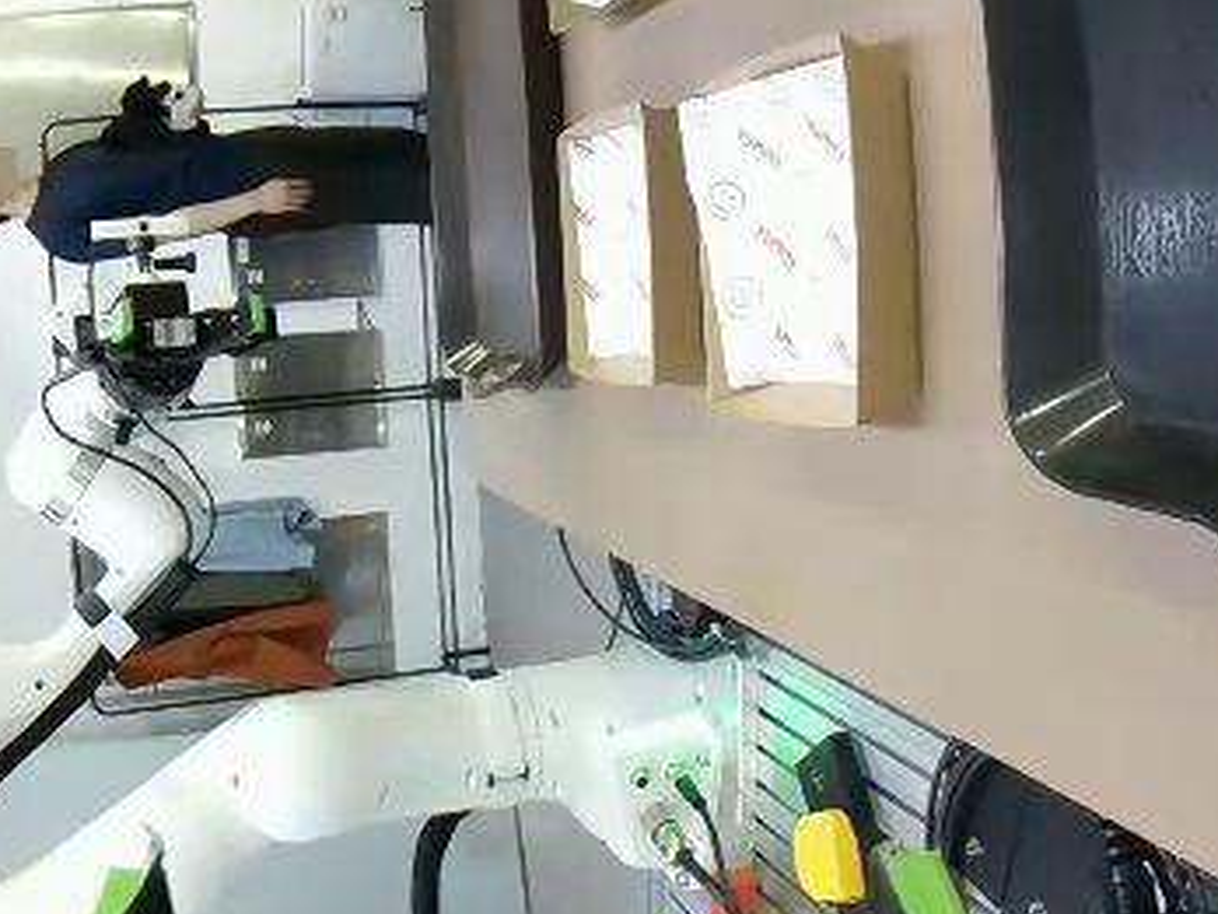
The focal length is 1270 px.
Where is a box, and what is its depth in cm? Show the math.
Location: (663, 299)
Edges: (626, 106), (638, 383)
Size in pixels = sqrt((638 - 626)**2 + (383 - 106)**2) = 277 px
Physical size ~ 14.9 cm
Distance from the camera = focal length * physical size / size in pixels = 1270 * 14.9 / 277 = 68.3 cm
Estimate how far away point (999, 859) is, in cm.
62.9
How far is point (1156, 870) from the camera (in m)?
0.497
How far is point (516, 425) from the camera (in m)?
0.973
